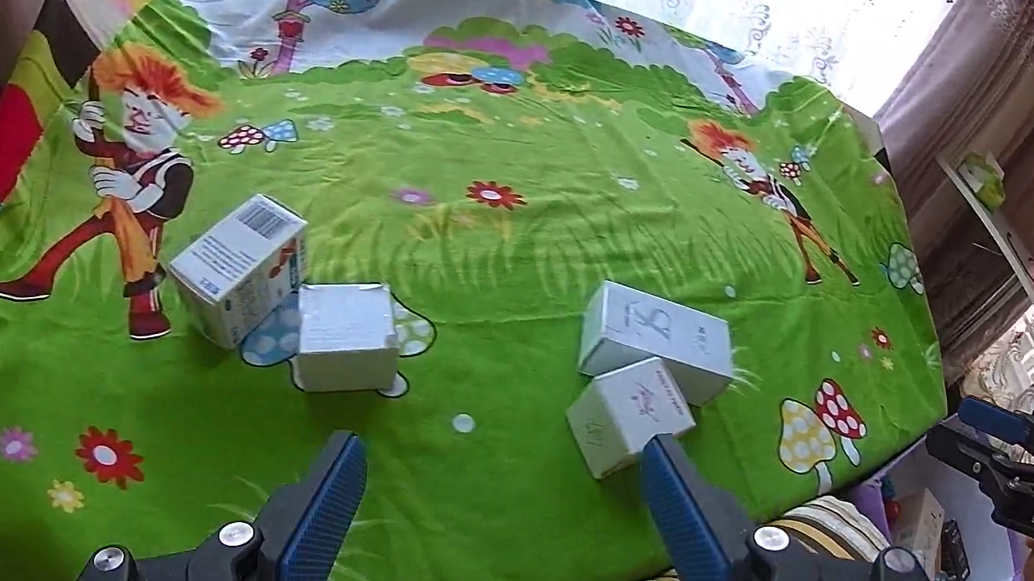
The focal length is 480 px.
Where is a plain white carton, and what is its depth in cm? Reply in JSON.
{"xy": [346, 337], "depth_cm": 20.2}
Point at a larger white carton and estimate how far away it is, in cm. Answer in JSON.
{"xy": [655, 341], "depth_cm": 24.5}
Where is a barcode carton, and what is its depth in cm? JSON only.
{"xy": [240, 270], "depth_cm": 20.2}
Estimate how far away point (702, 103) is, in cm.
55.6
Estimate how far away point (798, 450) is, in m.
0.270
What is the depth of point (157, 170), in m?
0.272
